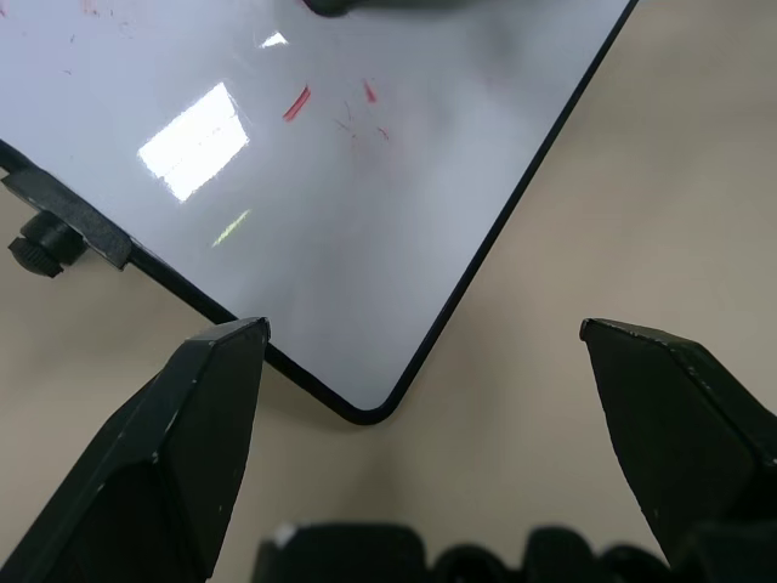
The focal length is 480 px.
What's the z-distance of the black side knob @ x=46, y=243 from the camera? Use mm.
116
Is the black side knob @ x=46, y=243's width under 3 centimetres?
Yes.
